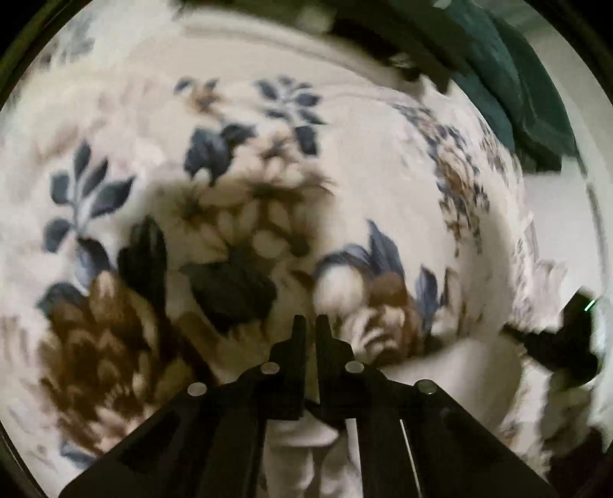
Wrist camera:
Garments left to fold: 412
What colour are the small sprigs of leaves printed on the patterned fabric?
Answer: The small sprigs of leaves are dark blue.
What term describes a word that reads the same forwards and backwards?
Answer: Such a word is called a palindrome.
Find the distance between the floral bedspread near (238, 214) and the camera. [centimetres] Number only.
Answer: 12.9
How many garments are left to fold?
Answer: There are 412 garments left to fold.
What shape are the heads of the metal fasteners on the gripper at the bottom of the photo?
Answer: The heads of the metal fasteners are round.
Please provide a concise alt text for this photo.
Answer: A robotic gripper is positioned above fabric printed with flowers, with plain cloth beneath its fingers.
